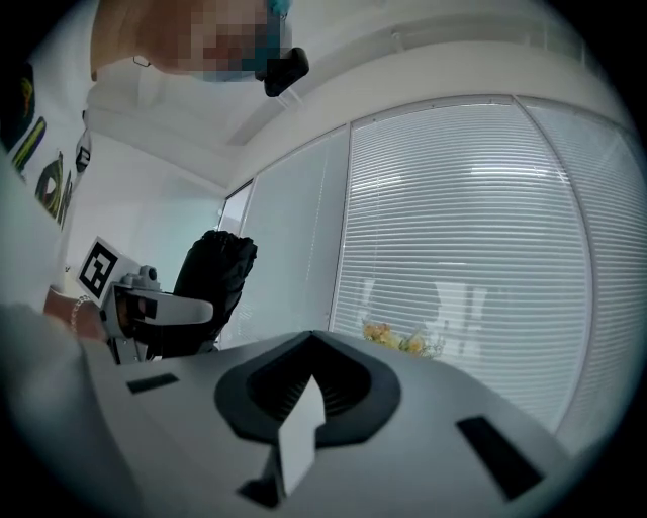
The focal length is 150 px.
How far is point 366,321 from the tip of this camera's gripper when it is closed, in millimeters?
541

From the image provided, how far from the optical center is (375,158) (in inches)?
28.59

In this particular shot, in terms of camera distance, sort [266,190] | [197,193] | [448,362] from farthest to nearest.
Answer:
[197,193], [266,190], [448,362]

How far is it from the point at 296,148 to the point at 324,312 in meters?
1.32

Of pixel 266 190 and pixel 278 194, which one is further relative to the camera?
pixel 266 190

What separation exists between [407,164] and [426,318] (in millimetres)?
685

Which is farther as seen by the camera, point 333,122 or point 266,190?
point 266,190

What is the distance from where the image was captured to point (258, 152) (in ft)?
5.57

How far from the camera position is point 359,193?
735mm

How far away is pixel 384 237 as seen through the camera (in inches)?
24.35

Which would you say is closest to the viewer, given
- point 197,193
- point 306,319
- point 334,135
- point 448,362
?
point 448,362

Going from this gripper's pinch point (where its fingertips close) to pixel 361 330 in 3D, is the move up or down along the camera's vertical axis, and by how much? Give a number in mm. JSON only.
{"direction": "down", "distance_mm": 243}

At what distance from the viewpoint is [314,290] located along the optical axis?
2.462ft

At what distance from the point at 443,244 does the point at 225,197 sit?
2634 millimetres

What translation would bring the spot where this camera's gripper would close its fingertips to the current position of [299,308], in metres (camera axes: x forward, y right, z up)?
(0.672, -0.120, -0.216)

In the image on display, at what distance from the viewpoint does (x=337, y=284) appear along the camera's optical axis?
0.69 meters

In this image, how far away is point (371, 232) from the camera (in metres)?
0.66

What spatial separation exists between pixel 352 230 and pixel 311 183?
1.597 feet

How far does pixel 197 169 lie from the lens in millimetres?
1805

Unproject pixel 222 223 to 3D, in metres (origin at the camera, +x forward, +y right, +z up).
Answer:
(1.991, -1.488, 0.504)

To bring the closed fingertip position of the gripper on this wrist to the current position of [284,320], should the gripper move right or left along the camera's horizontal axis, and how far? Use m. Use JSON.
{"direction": "left", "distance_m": 0.215}

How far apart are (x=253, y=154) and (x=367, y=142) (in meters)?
1.78

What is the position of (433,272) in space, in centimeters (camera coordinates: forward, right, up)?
(48.3, 39.6, -5.6)

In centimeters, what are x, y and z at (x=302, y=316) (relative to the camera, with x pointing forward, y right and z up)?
(75.5, -10.8, -30.4)

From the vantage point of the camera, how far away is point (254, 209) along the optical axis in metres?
1.33

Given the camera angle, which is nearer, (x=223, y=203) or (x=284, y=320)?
(x=284, y=320)

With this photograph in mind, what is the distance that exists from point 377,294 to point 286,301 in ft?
1.68
